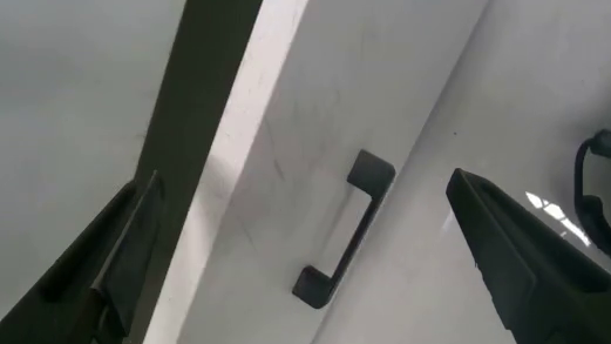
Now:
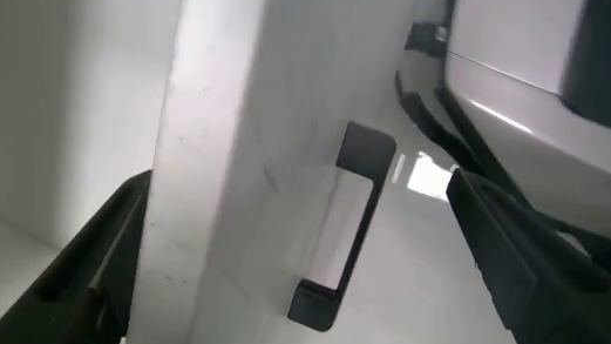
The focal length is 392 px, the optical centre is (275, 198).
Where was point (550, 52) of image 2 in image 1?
out of view
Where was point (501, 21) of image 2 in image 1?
out of view
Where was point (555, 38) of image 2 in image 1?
out of view
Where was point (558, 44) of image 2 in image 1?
out of view
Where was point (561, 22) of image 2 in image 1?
out of view
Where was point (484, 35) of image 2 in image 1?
out of view
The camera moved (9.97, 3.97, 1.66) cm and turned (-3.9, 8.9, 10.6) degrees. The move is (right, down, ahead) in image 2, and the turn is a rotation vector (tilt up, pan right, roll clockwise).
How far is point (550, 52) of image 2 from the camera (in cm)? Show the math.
Same point in image 1: out of view, so can't triangulate
Depth ~ 32.2 cm
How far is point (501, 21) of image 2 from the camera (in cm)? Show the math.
Same point in image 1: out of view, so can't triangulate
Depth ~ 33.1 cm
